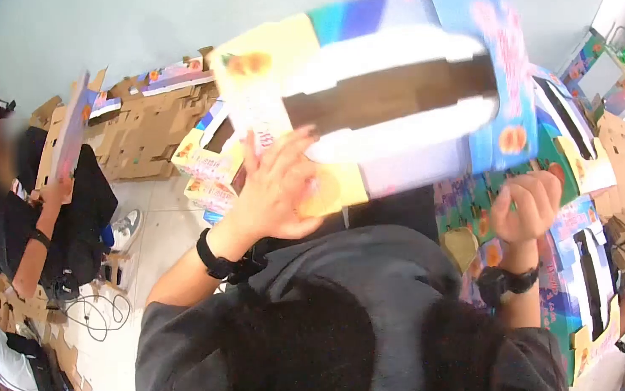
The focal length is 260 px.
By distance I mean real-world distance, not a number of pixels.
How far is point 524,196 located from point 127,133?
173.1cm

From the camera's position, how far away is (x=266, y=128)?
301mm

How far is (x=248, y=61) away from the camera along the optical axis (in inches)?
10.48

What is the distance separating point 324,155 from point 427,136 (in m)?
0.128

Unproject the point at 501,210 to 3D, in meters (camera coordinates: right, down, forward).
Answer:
(0.201, 0.015, 0.223)

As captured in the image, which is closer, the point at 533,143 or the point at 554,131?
the point at 533,143

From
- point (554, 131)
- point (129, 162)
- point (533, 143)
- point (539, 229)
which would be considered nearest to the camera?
point (539, 229)

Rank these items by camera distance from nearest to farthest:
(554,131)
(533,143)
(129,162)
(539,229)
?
1. (539,229)
2. (533,143)
3. (554,131)
4. (129,162)

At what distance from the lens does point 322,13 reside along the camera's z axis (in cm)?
23.4

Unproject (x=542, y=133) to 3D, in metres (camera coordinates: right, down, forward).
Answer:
(0.476, -0.137, 0.368)

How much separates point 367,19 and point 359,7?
0.017 m

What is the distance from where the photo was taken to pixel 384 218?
42.7cm

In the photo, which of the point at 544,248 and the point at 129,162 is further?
the point at 129,162

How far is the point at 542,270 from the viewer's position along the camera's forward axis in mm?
365

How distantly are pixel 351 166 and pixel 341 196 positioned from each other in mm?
40

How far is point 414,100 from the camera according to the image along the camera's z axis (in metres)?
0.348

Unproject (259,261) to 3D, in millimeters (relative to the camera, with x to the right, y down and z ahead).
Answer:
(-76, 93, 357)

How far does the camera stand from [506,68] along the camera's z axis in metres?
0.224

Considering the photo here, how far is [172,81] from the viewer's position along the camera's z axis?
131.1 centimetres

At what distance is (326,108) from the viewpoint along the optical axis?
0.365 m

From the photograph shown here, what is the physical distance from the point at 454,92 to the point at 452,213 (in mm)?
611

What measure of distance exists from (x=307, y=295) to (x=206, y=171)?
1.735 ft

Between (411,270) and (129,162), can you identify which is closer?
(411,270)
